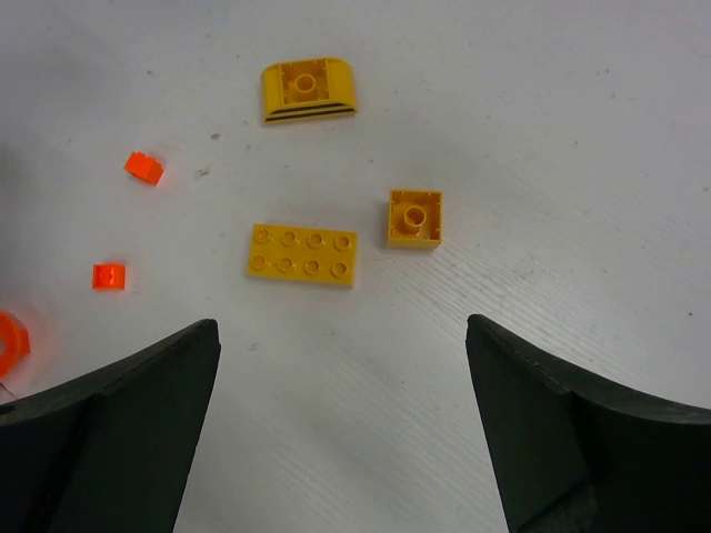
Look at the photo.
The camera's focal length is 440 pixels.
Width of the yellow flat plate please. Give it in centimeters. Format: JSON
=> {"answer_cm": 3.2}
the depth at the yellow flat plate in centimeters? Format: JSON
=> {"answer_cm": 26.3}
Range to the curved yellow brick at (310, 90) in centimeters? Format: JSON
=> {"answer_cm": 27.8}
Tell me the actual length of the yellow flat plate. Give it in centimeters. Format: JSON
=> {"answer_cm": 6.5}
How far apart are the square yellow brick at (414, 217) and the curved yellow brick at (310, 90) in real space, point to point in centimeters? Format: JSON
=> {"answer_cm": 10.4}
